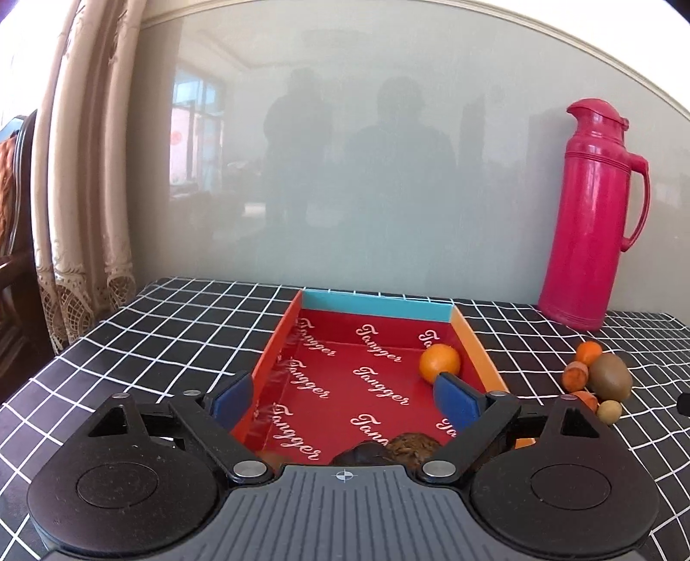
Prompt: Give me the difference in range between pixel [413, 251] and pixel [579, 479], the first being farther.
Response: 476 millimeters

Prompt: Looking at this photo, what's the depth of pixel [573, 343]?
Response: 376 millimeters

Prompt: Find the distance between pixel [487, 64] and the camera.
Response: 400 millimeters

Prompt: Quick one: depth of pixel [428, 93]?
Response: 431 millimeters

Prompt: If I drew a straight line from pixel [248, 193] to pixel [573, 343], how long would it be?
Response: 561 millimeters

Prompt: Of pixel [248, 193] and pixel [388, 92], which lies nearer to the camera?
Response: Pixel [388, 92]

